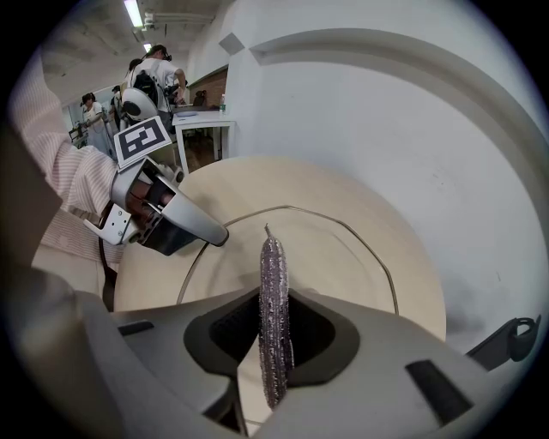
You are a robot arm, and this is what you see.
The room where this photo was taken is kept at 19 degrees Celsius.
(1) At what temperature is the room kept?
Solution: 19 degrees Celsius
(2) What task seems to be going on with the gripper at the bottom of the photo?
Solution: picking up or holding a long dark object
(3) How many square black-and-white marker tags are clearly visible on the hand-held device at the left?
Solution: just one
(4) Does the spot at (287,162) fall at a range of less than 45 inches from the camera?
Solution: Yep
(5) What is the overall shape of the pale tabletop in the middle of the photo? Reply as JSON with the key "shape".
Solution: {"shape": "round"}
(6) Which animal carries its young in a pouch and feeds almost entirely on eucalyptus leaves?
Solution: The koala carries its young in a pouch and eats mostly eucalyptus leaves.
(7) How much is the distance from the spot located at (272,299) to the white desk located at (201,124)? A rough figure will do. Write numbers in words.
Solution: Fifty-six inches
